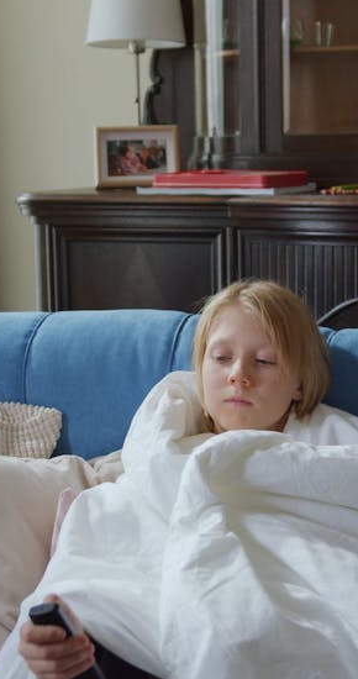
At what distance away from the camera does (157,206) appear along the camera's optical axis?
8.91 feet

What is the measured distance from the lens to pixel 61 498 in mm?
1434

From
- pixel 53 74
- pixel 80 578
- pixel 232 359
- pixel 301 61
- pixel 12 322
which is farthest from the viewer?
pixel 53 74

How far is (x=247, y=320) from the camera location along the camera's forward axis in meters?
1.48

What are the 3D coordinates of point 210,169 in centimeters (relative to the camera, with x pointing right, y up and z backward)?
(9, 47, -297)

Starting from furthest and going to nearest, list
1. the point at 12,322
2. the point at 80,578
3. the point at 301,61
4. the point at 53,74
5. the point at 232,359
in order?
the point at 53,74 > the point at 301,61 > the point at 12,322 > the point at 232,359 > the point at 80,578

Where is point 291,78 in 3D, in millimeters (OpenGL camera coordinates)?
(299, 692, -2854)

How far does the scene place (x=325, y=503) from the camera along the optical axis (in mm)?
1308

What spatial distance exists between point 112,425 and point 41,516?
0.77ft

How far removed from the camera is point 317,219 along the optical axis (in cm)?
253

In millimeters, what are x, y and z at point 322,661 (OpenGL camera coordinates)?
(147, -327, -1118)

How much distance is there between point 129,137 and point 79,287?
0.48 metres

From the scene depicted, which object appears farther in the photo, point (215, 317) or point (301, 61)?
point (301, 61)

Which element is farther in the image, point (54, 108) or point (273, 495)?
point (54, 108)

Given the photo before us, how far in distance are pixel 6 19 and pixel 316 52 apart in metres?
1.08

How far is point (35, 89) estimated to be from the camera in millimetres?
3408

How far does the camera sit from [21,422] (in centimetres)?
164

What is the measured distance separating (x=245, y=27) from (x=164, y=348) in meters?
1.48

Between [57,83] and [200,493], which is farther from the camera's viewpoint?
[57,83]

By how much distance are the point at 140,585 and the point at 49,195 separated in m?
1.72

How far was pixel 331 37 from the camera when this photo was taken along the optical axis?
283 centimetres

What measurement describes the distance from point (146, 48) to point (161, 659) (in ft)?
7.63

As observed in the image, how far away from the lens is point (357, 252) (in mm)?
2511
